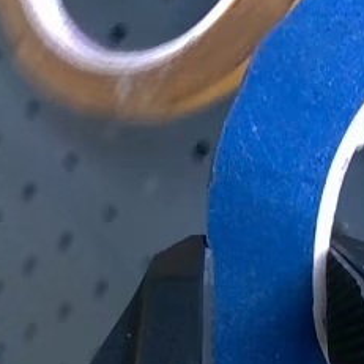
Question: i need the depth for pixel (24,284)
Answer: In camera coordinates, pixel (24,284) has a depth of 263 mm.

Question: camera to pixel (208,319) distance pls
Answer: In this image, the depth of pixel (208,319) is roughly 72 mm.

Question: Which of pixel (51,255) and pixel (281,204) is at the front, depth-wise?
Answer: Out of pixel (51,255) and pixel (281,204), closest to the camera is pixel (281,204).

Question: Report the depth value at pixel (39,128).
Answer: The depth of pixel (39,128) is 228 mm.

Question: Give the depth of pixel (356,251) relative to the camera.
Answer: Relative to the camera, pixel (356,251) sits at a depth of 87 mm.

